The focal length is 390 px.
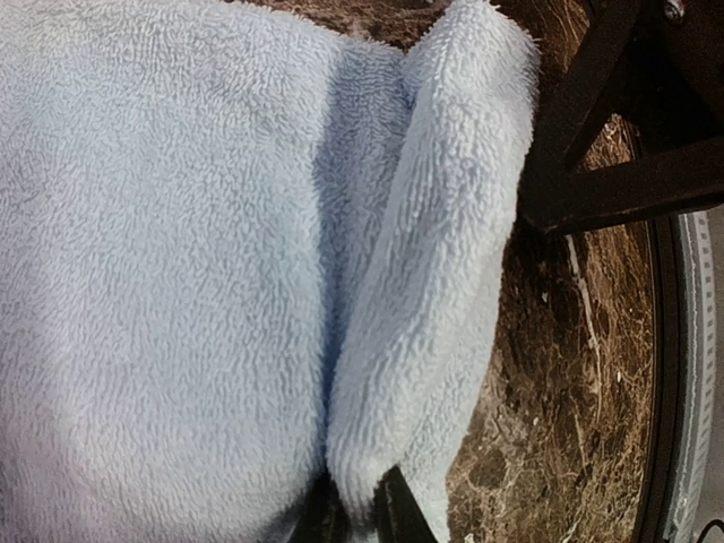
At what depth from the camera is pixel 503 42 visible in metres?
0.094

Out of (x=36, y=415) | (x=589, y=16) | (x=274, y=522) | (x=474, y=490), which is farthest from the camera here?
(x=589, y=16)

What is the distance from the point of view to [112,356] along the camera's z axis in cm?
7.7

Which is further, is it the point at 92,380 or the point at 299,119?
the point at 299,119

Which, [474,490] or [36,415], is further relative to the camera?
[474,490]

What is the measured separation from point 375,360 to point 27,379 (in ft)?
0.273

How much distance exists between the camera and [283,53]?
97mm

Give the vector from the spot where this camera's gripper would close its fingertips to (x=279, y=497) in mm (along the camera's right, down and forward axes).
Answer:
(-21, 3, -6)

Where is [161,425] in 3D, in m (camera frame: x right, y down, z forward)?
(-0.045, 0.036, 0.079)

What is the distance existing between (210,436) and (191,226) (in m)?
0.050

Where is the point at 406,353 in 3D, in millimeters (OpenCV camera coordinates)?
(12, 17, 82)

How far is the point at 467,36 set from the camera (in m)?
0.089

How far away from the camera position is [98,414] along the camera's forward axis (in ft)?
0.240

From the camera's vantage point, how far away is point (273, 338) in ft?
0.301

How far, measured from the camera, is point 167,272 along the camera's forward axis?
8.5 centimetres

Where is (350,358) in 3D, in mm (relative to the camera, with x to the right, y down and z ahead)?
(-1, 20, 89)

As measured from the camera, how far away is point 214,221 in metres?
0.090

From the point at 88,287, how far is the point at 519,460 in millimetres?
149

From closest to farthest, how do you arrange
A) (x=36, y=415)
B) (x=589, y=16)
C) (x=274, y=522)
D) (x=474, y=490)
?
(x=36, y=415) → (x=274, y=522) → (x=474, y=490) → (x=589, y=16)

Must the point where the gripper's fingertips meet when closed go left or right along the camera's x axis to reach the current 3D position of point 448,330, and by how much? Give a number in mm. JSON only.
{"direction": "right", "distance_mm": 19}

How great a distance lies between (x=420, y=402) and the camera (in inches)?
3.35

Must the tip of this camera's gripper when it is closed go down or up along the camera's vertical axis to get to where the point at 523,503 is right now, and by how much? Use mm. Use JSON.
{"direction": "down", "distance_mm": 37}

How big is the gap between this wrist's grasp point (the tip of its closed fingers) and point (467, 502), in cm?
5.1

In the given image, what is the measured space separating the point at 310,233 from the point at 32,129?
0.267 feet

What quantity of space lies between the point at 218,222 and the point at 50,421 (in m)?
0.065

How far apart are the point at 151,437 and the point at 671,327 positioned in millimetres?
261

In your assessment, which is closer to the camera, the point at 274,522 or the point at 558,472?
the point at 274,522
